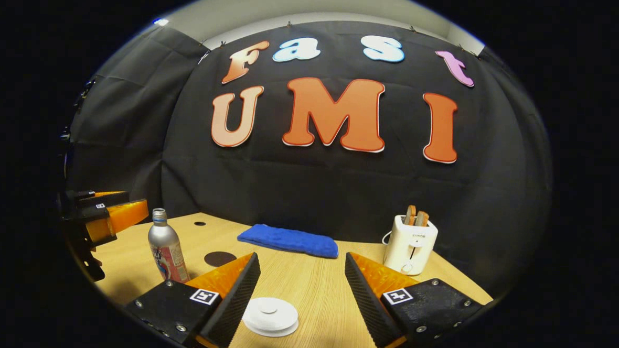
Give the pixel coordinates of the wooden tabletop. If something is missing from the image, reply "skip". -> [321, 289]
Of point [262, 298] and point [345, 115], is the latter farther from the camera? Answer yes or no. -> Yes.
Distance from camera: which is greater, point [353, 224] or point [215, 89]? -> Point [215, 89].
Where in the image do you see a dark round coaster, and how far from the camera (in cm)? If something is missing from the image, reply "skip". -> [220, 258], 38.6 centimeters
